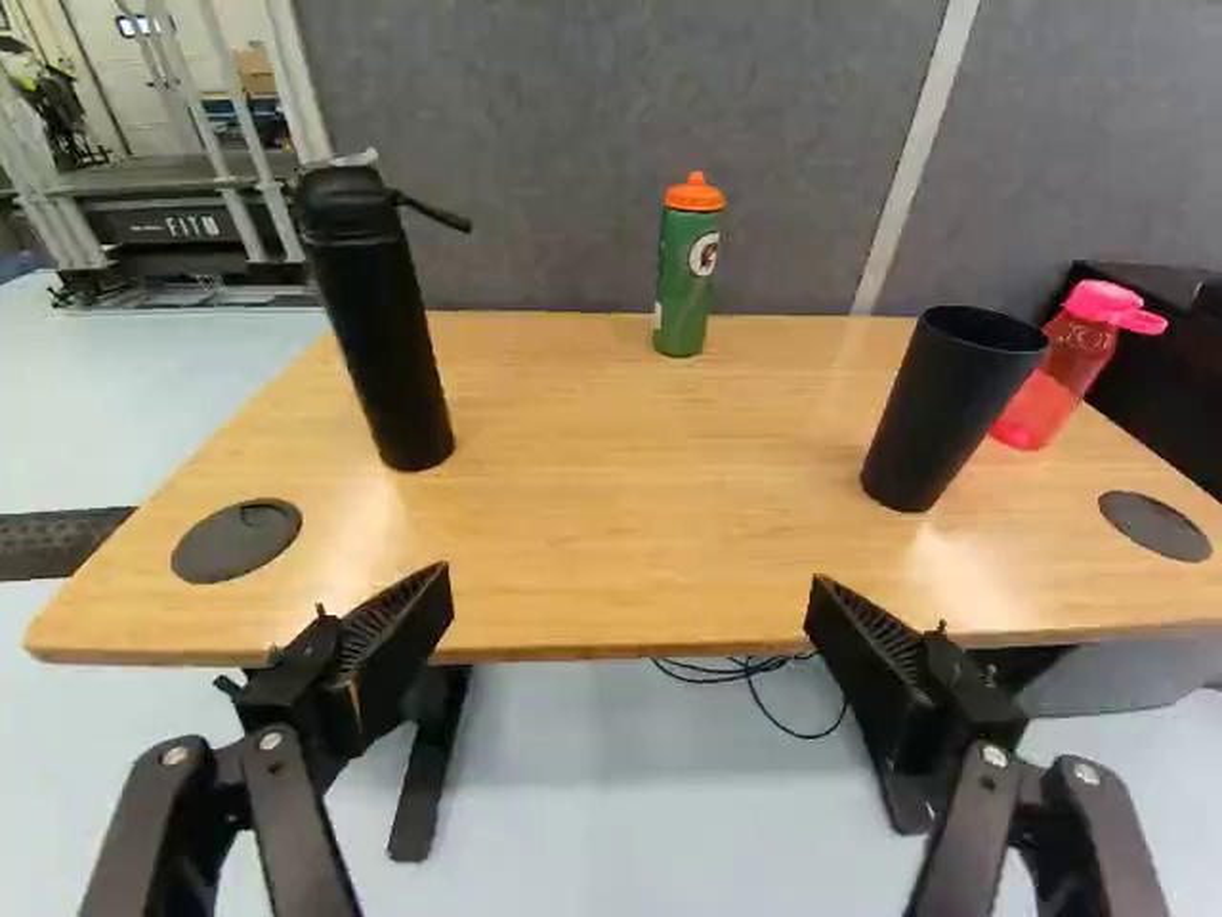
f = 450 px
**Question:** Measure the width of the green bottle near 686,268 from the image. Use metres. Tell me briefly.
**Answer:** Looks like 0.073m.

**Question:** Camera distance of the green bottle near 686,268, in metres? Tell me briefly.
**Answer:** The depth is 0.573m.

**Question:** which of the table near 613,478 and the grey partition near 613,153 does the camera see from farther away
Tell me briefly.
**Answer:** Farther: the grey partition

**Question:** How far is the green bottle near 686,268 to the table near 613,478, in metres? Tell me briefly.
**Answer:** 0.308m or so.

